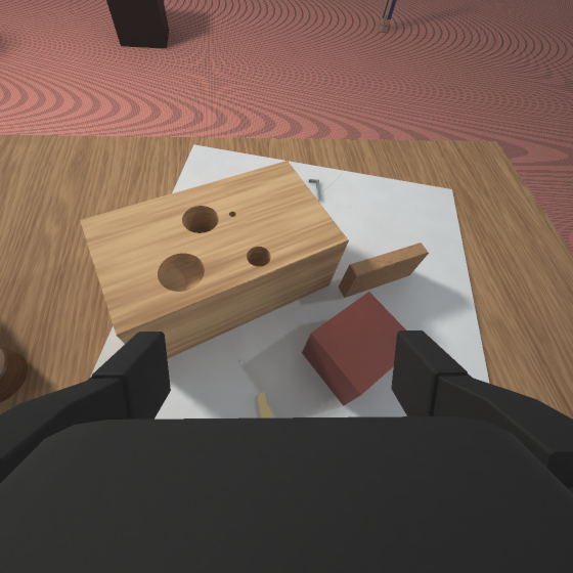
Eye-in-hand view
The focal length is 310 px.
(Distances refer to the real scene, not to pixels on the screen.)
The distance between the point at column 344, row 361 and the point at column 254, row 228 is 5 inches.
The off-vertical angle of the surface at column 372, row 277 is 0°.
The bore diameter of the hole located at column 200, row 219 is 1 inch.
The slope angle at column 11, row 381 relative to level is 90°.
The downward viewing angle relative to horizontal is 60°.
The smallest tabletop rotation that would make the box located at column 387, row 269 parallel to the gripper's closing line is 22°.
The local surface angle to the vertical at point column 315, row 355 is 0°.
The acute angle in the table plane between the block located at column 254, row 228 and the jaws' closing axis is 28°.
